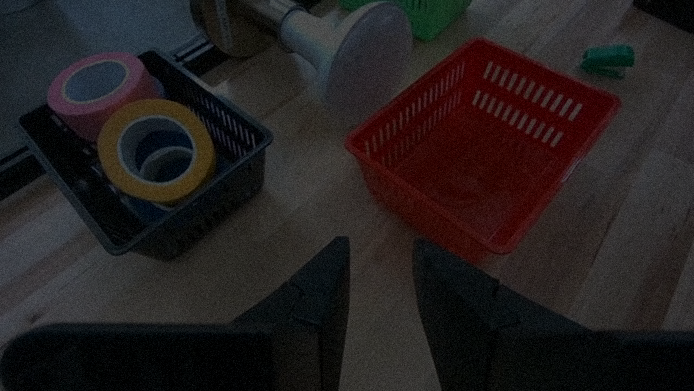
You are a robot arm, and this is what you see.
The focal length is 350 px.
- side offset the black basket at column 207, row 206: left 4.0 inches
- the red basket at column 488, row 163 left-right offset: right 3.9 inches
